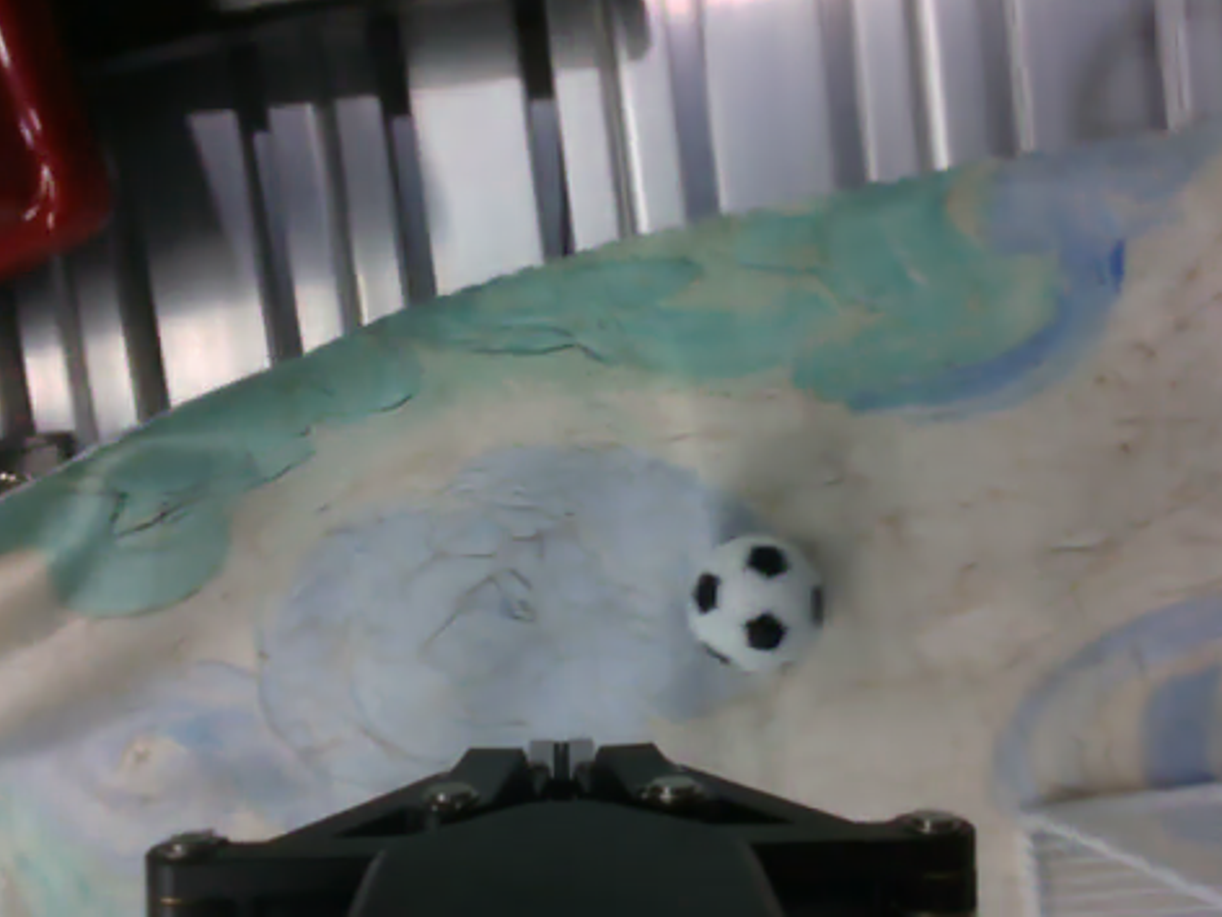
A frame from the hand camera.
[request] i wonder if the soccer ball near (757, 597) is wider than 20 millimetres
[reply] yes
